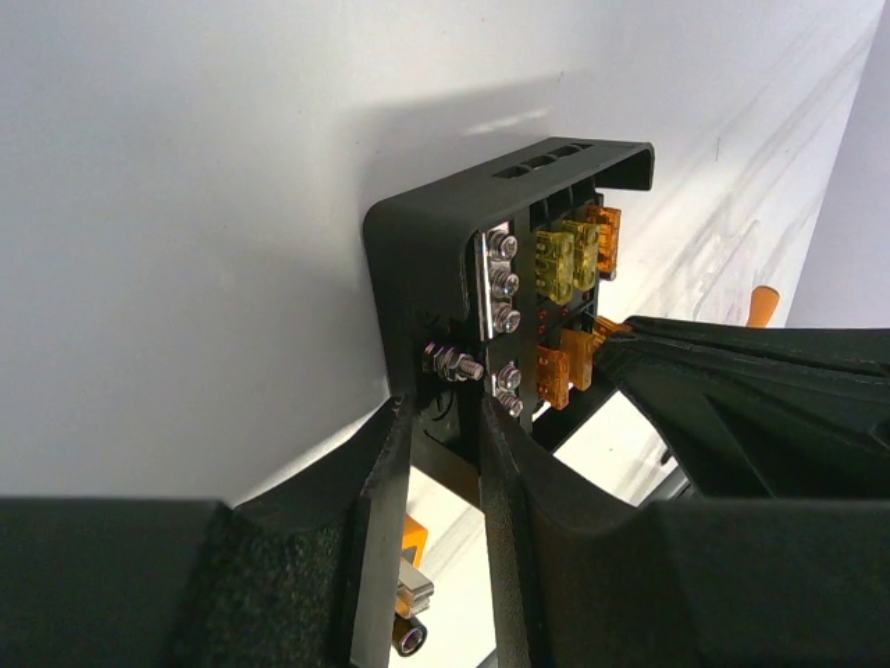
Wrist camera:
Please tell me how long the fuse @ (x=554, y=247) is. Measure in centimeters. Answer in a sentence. It comes to about 1.8 centimeters.
